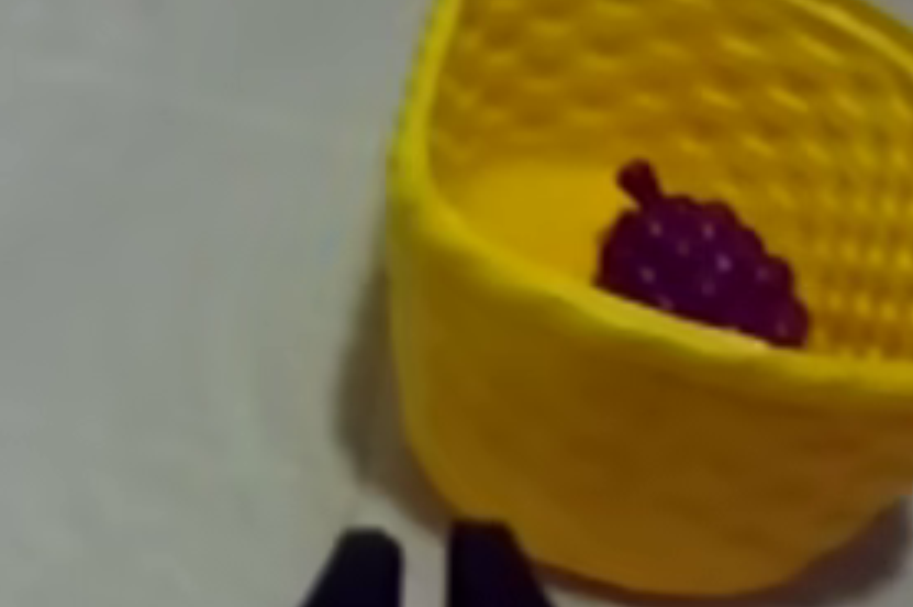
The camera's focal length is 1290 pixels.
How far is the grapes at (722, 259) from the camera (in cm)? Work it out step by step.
Physical span ≈ 6.0 cm
Edge pixels: (614, 222), (791, 284)
Apparent span = √((791 − 614)² + (284 − 222)²) = 188 px
Depth = focal length × physical span / apparent span = 1290 × 6.0 / 188 = 41.2 cm
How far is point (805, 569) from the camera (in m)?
0.368
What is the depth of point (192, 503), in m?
0.337
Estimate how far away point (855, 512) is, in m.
0.322
